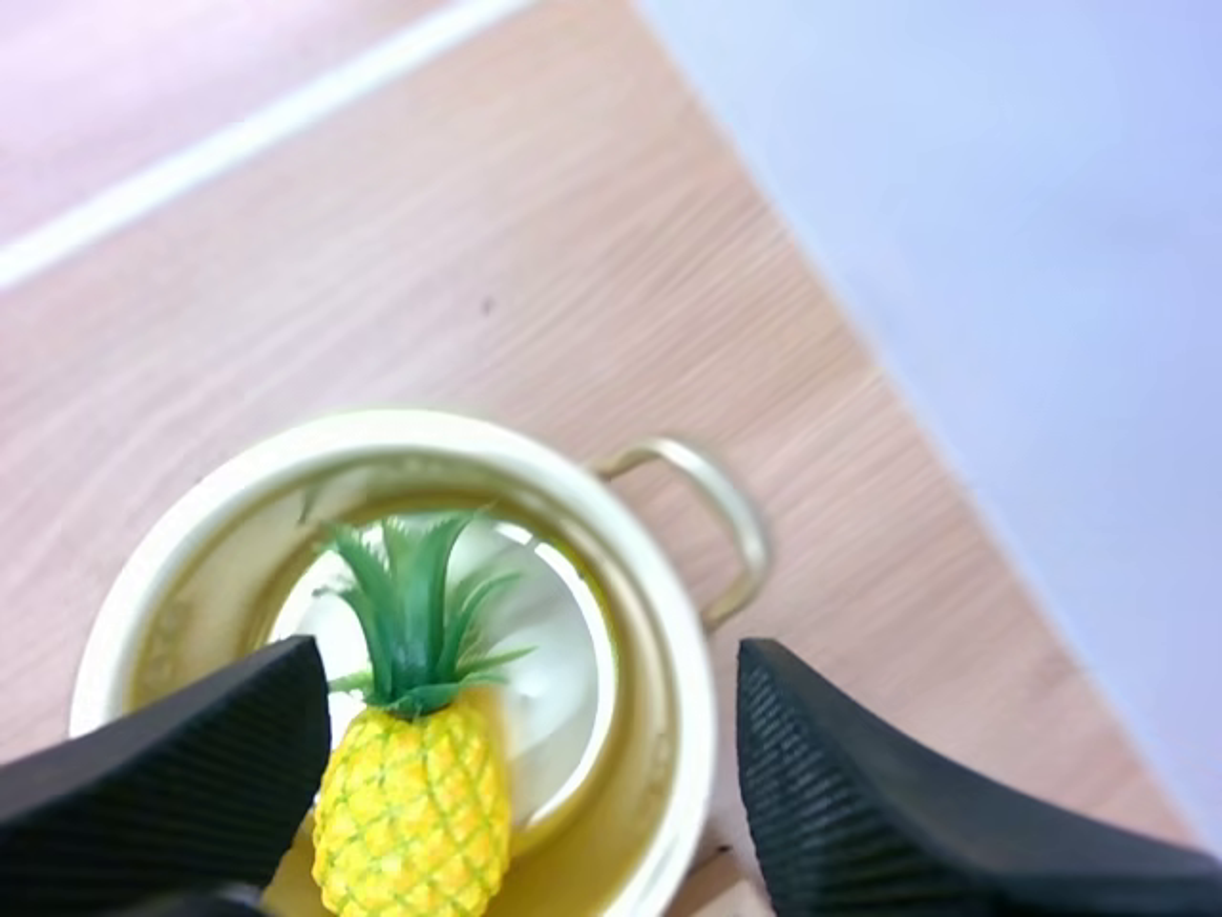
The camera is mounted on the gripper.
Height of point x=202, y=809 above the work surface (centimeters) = 18.7
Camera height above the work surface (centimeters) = 27.6
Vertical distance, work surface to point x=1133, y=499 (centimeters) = 0.0
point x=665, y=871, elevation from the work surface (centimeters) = 7.3
